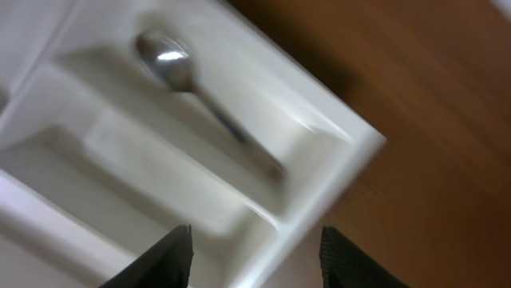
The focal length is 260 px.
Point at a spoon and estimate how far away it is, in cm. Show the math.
Pixel: (165, 57)
Edge pixels: (141, 32), (282, 174)
Size in the image = sqrt((282 - 141)^2 + (174 - 32)^2) = 200 px
True size: about 19.4 cm
Depth = focal length * true size / size in the image = 260 * 19.4 / 200 = 25.2 cm
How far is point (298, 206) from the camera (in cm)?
23.4
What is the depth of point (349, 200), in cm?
28.3
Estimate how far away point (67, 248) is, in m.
0.270
